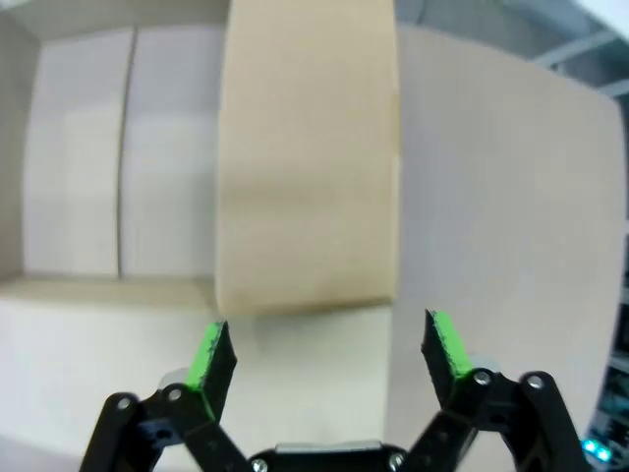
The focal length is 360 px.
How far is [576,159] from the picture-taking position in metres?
0.389

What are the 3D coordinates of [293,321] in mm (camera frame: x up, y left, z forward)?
(-51, 15, 233)

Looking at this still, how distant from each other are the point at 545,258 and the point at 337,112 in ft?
1.129

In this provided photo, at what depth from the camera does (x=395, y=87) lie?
229 mm

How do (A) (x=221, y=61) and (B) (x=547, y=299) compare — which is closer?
(A) (x=221, y=61)

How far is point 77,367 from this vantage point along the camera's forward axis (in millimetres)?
209

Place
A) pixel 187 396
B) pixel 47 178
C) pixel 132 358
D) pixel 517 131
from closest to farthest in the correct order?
pixel 187 396 < pixel 132 358 < pixel 47 178 < pixel 517 131

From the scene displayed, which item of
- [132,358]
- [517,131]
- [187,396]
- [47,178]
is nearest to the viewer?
[187,396]

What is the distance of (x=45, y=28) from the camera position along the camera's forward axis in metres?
0.270

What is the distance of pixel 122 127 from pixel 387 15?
258 millimetres

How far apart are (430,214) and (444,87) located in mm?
144

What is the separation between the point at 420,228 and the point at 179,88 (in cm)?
27.9

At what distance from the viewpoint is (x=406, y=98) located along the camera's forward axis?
34.5cm

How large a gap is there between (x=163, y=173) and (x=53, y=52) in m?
0.208

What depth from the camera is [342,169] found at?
0.713 ft

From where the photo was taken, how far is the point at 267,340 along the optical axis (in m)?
0.232

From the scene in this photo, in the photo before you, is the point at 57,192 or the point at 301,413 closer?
the point at 301,413

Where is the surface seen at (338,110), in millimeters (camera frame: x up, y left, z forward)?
(82, -14, 212)

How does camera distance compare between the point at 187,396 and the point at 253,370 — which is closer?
the point at 187,396

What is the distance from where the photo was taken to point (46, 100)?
0.281 metres

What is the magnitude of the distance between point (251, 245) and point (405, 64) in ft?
0.906

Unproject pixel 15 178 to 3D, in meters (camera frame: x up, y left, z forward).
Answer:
(0.069, 0.320, 0.281)

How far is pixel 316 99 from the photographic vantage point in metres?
0.205
